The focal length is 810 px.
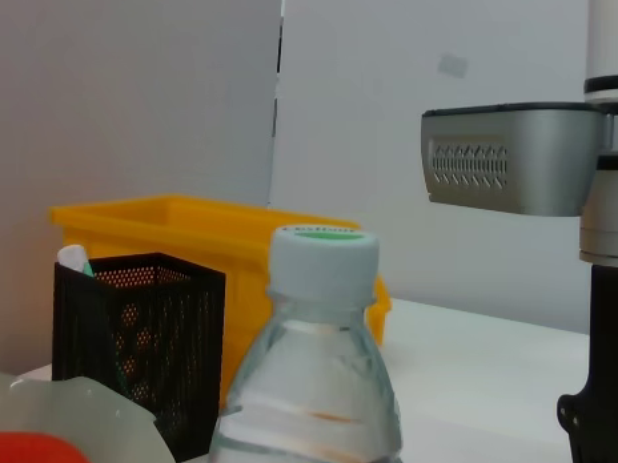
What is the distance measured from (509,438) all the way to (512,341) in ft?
0.756

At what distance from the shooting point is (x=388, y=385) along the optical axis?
9.63 inches

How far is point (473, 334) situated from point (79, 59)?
43.0 centimetres

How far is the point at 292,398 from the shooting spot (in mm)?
226

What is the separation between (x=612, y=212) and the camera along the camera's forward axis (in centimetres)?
32.2

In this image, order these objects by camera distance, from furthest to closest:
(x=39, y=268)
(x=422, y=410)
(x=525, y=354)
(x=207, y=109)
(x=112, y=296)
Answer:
(x=207, y=109) > (x=525, y=354) > (x=39, y=268) > (x=422, y=410) > (x=112, y=296)

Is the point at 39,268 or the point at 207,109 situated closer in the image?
the point at 39,268

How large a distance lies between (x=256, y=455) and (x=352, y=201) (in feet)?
2.274

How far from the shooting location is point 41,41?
0.610 m

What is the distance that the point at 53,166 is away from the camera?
637 millimetres

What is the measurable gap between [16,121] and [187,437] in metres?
0.275

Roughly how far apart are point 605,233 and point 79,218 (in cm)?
37.5

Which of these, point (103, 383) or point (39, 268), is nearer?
point (103, 383)

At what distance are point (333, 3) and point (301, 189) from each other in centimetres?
20.8

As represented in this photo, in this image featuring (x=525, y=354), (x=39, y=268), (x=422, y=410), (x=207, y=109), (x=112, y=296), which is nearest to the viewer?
(x=112, y=296)

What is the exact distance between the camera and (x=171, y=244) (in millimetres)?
544

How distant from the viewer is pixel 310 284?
0.749 feet

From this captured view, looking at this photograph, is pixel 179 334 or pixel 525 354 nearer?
pixel 179 334

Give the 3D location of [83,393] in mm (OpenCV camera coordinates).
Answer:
(-114, 82, 420)

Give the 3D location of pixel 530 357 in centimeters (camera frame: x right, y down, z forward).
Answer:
(19.7, 11.2, 71.5)

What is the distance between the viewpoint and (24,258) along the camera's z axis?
24.62 inches

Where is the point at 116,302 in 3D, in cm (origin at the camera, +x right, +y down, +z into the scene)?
(-10.0, 3.7, 42.8)

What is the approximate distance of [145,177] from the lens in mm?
735
